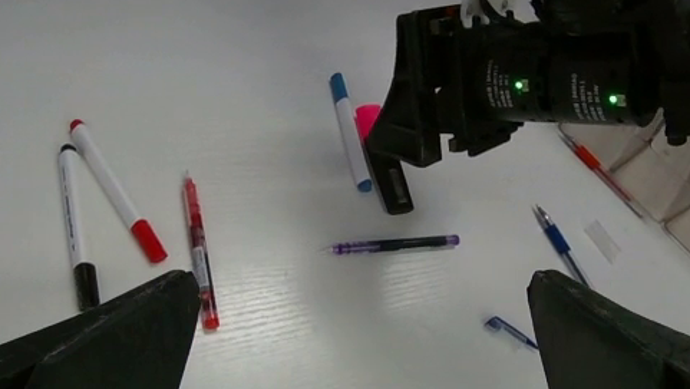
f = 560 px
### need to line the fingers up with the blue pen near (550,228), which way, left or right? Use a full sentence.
The blue pen near (550,228) lies to the gripper's right.

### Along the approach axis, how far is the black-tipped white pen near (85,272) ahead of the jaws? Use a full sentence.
Depth-wise, along the approach, the black-tipped white pen near (85,272) lies in front of the fingers by 0.117 meters.

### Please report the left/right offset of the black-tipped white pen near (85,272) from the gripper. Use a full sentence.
Centering the tool tip on the black-tipped white pen near (85,272) calls for a sideways translation of 0.184 meters left.

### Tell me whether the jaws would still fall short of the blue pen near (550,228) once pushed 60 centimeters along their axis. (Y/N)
N

